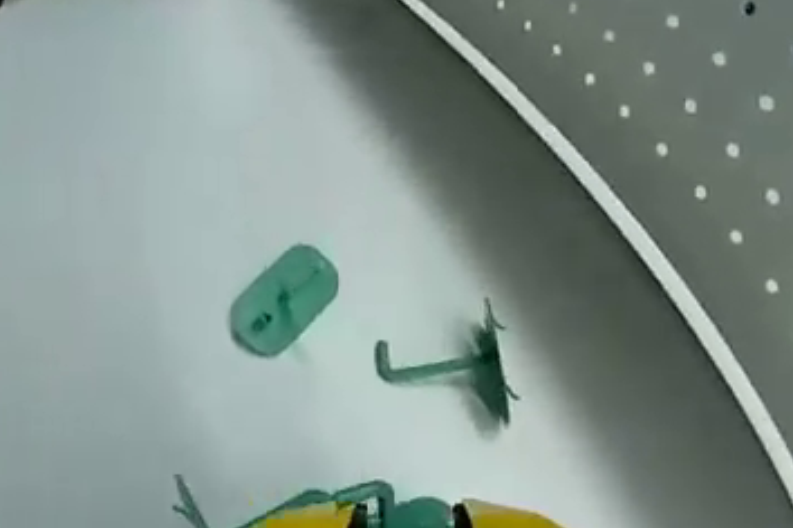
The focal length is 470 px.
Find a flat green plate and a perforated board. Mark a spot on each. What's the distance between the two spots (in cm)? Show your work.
Flat green plate: at (281, 298), depth: about 16.4 cm
Perforated board: at (780, 66), depth: about 11.5 cm
Offset in the image plane: about 19.6 cm
Depth offset = 16.4 - 11.5 = 4.9 cm
Total distance = sqrt(offset in the image plane^2 + depth offset^2) = sqrt(19.6^2 + 4.9^2) = 20.2 cm
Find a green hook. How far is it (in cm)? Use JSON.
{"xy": [453, 365], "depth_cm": 16.4}
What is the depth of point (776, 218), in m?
0.139
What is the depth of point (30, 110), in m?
0.214
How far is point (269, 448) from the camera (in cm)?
14.2
